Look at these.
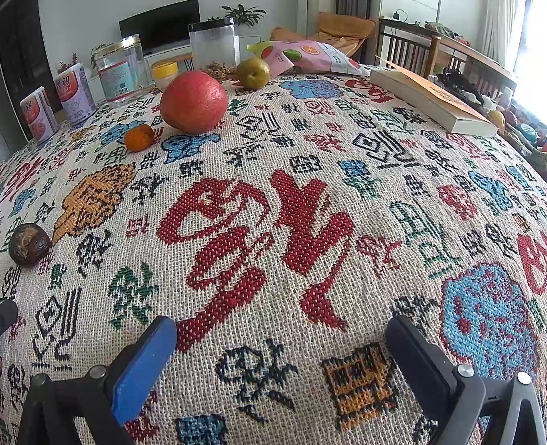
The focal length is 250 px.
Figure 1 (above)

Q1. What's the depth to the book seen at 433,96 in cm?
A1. 26.6 cm, roughly.

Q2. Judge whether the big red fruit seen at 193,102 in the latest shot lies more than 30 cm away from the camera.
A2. No.

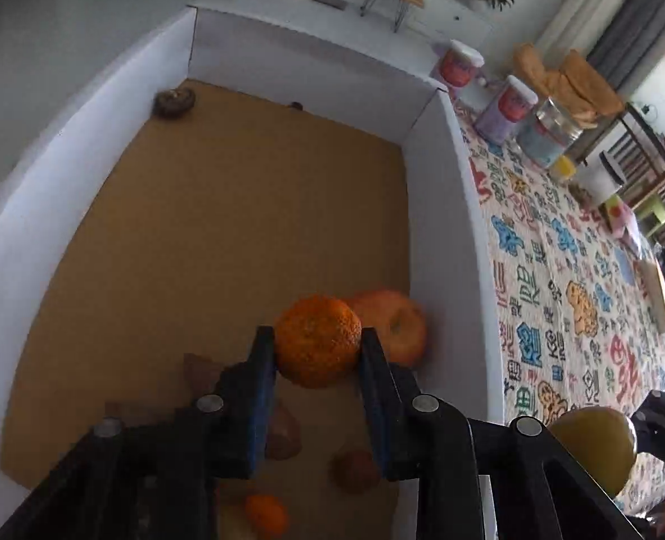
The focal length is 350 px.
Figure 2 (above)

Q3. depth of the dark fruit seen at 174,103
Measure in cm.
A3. The dark fruit seen at 174,103 sits about 29.1 cm away.

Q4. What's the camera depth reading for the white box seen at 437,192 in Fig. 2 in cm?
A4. 29.9 cm or so.

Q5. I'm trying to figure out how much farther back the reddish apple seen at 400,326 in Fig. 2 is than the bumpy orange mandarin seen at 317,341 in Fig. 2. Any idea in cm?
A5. by 11.7 cm

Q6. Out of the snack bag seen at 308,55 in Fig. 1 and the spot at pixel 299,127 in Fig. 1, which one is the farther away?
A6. Farther: the snack bag seen at 308,55 in Fig. 1

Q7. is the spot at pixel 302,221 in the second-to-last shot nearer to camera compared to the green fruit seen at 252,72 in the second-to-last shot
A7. Yes.

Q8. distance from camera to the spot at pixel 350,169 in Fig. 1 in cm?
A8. It's roughly 18.6 cm from the lens.

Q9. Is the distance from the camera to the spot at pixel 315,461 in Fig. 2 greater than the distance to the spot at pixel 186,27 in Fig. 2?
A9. No.

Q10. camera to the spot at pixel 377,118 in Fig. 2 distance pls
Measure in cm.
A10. It's 38.0 cm away.

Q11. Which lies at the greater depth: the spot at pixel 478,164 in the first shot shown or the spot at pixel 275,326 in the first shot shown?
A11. Looks like the spot at pixel 478,164 in the first shot shown.

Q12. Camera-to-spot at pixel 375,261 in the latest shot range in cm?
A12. It's roughly 31.3 cm from the lens.

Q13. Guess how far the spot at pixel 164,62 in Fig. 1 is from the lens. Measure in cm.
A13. It's 189.7 cm away.

